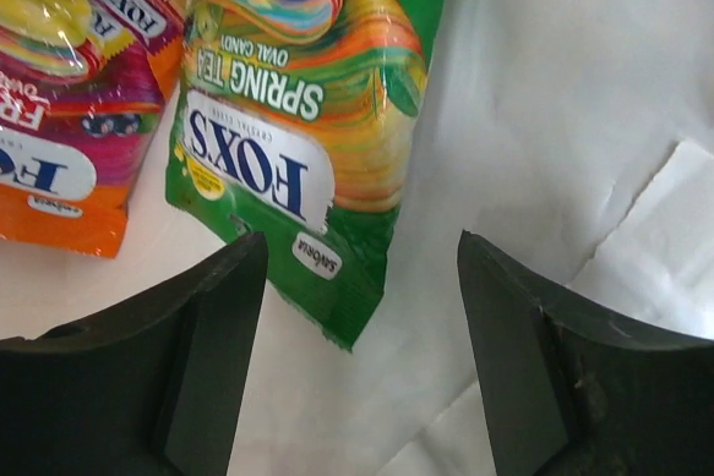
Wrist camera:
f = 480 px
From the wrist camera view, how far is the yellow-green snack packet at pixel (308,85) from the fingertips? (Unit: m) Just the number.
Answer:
0.053
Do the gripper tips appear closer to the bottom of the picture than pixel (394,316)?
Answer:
no
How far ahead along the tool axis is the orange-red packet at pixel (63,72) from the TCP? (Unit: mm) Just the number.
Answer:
85
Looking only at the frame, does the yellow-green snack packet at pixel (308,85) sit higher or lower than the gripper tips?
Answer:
higher
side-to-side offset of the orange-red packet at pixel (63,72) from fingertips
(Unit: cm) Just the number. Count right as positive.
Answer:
-12.8
